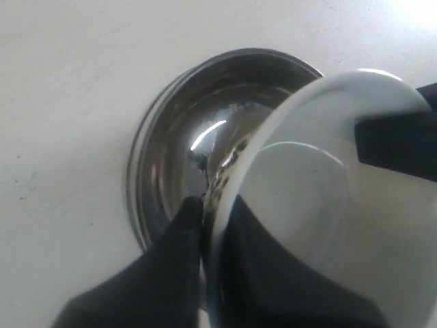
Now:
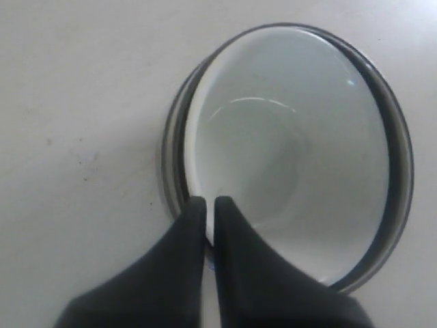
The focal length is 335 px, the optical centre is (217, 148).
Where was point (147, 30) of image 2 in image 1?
[97, 41]
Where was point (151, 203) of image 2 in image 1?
[92, 224]
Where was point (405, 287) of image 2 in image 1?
hidden
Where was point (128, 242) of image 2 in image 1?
[65, 263]
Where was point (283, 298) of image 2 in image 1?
on the gripper
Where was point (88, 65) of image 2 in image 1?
[30, 77]
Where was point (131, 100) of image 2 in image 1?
[76, 116]
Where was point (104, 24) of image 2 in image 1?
[50, 34]
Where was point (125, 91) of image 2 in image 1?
[70, 105]
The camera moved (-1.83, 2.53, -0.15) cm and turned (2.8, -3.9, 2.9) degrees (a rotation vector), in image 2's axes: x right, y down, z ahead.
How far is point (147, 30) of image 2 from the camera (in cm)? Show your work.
Same point in image 1: (97, 41)
Lens distortion: small
Without the rotation = (97, 41) rotated by (-2.8, 3.9, -2.9) degrees = (119, 66)
Disparity in y = 66 - 30 = 36 px
Pixels from centre = 66 - 148 = -82 px
Depth = (focal length × move down - pixels from centre × move ahead) / disparity = (335 × 2.53 - (-82) × (-0.15)) / 36 = (847.55 - 12.3) / 36 = 835.25 / 36 = 23.2 cm
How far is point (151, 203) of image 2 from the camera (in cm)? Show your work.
Same point in image 1: (92, 224)
Lens distortion: small
Without the rotation = (92, 224) rotated by (-2.8, 3.9, -2.9) degrees = (120, 245)
Disparity in y = 245 - 203 = 42 px
Pixels from centre = 245 - 148 = 97 px
Depth = (focal length × move down - pixels from centre × move ahead) / disparity = (335 × 2.53 - 97 × (-0.15)) / 42 = (847.55 - (-14.55)) / 42 = 862.1 / 42 = 20.5 cm
